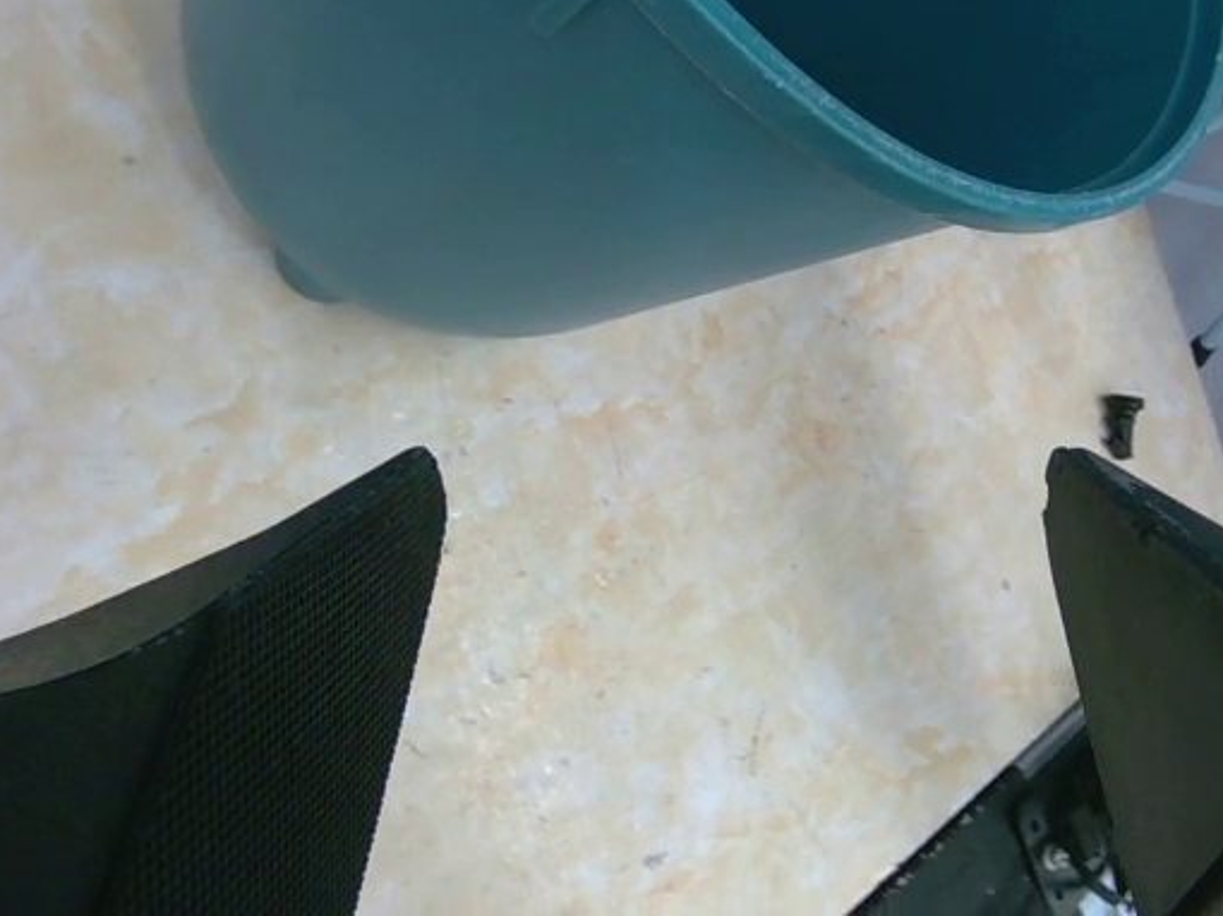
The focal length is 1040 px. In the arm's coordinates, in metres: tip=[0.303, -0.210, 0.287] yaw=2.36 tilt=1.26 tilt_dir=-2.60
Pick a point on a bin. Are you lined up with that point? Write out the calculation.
Bin: pixel (653, 29)
Where the gripper would land if lowered vertically: (259, 582)
Gap right in the image ≈ -0.013 m, after correcting for the viewing angle (in raw pixels, the point is right of the landing spot)
Gap up in the image ≈ 0.073 m
Image right, in the arm's axes = (cos(yaw), sin(yaw)) = (cos(2.36), sin(2.36)) = (-0.710, 0.704)
Image up, in the arm's axes = (-sin(yaw), cos(yaw)) = (-0.704, -0.710)
Move = gap right * image right + gap up * image up = -0.013 * (-0.710, 0.704) + 0.073 * (-0.704, -0.710) = (-0.042, -0.061) m
Target = tip + move = (0.303, -0.210) + (-0.042, -0.061) = (0.261, -0.271) m
Distance to move = sqrt((-0.042)^2 + (-0.061)^2) = 0.074 m
Lined up (within 0.02 m)? 0.074 >= 0.02, so no
